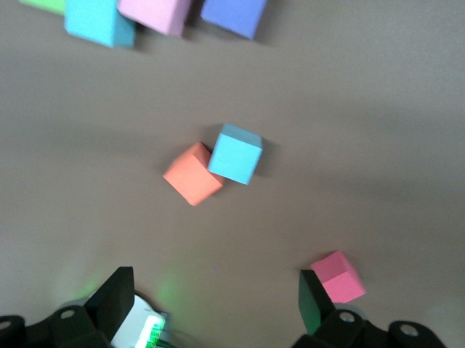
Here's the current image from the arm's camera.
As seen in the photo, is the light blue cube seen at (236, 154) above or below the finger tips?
above
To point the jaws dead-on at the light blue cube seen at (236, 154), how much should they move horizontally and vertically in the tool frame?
0.012 m to the right, 0.074 m up
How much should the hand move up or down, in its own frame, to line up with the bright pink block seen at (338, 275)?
0.128 m down
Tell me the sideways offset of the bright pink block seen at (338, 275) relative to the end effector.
0.182 m to the right
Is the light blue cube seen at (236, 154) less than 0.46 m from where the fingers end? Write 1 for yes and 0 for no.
1
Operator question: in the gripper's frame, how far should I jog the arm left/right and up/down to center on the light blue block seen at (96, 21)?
0.156 m to the left, 0.233 m up
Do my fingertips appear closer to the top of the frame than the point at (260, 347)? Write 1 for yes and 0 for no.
1
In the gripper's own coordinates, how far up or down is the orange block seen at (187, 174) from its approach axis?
0.045 m up
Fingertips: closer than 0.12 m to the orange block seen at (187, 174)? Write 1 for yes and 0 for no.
0
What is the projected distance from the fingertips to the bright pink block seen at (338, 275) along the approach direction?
0.291 m
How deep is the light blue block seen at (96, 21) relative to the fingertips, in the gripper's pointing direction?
0.191 m
